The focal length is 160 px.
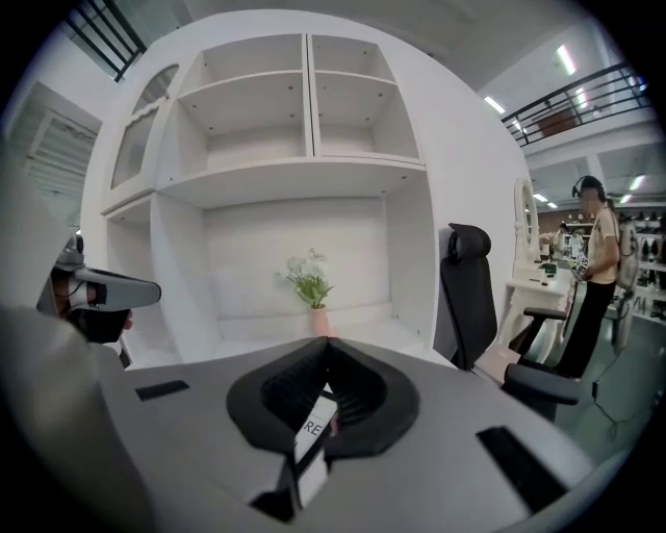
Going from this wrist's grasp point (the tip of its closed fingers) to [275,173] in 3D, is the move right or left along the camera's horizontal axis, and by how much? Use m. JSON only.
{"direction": "left", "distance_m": 0.124}

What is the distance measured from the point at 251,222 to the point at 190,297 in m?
0.321

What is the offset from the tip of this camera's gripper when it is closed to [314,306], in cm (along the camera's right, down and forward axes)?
(-4.1, 7.0, 33.5)

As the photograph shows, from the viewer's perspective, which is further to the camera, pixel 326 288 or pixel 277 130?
pixel 277 130

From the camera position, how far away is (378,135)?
1.630 feet

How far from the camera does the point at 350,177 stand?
39.0cm

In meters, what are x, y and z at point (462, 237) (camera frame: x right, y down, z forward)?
(0.501, -0.099, 0.496)

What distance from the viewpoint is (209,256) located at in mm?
506

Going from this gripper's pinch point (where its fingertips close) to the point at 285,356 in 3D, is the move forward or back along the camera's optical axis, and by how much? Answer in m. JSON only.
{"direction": "back", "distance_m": 0.031}

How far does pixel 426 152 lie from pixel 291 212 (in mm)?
462

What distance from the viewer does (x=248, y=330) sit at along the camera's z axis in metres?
0.532

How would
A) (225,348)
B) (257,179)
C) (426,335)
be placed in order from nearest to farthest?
1. (257,179)
2. (426,335)
3. (225,348)

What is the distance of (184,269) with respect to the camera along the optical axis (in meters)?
0.367

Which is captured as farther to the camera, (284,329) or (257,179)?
(284,329)

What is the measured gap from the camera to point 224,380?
0.148ft

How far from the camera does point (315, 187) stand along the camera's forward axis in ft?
1.478

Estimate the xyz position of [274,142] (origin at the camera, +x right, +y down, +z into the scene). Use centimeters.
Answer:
(-21.8, -46.4, 49.3)

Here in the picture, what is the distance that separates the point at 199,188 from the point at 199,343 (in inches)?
17.93

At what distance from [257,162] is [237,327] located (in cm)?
55.6

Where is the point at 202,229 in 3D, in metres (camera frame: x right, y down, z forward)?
(-0.463, -0.122, 0.466)

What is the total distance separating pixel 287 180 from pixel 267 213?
0.633 feet

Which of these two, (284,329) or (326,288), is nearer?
(326,288)

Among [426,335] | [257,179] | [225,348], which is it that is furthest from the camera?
[225,348]

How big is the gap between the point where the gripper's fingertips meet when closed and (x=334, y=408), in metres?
0.267

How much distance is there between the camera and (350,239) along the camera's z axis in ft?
1.898

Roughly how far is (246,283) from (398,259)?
1.835ft

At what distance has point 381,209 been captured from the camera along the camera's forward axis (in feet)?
1.915
